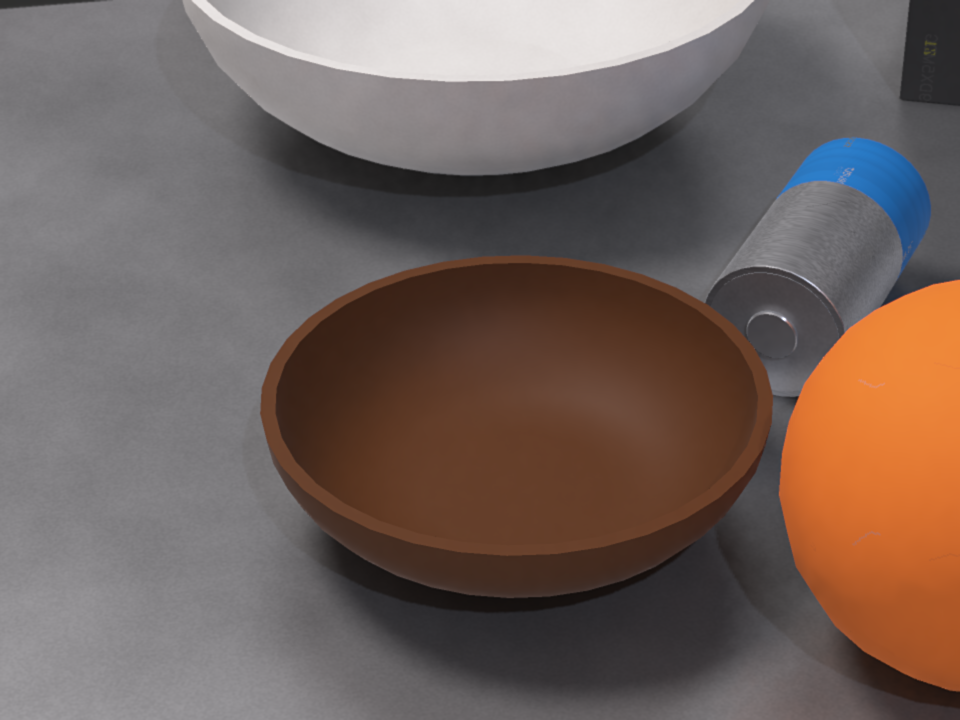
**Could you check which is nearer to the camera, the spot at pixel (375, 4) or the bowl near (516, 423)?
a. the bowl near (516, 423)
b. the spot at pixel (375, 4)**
a

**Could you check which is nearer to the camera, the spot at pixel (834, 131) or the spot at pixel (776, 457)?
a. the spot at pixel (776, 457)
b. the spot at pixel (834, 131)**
a

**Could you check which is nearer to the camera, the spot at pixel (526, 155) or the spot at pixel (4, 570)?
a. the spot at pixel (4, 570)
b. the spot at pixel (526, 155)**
a

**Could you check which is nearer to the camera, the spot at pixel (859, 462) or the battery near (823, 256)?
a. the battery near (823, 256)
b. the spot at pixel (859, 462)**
b

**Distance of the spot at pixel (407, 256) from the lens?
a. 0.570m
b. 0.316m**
a

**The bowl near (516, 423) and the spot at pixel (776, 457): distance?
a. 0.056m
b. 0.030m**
a

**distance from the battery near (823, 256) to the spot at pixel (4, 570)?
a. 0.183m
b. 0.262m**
a

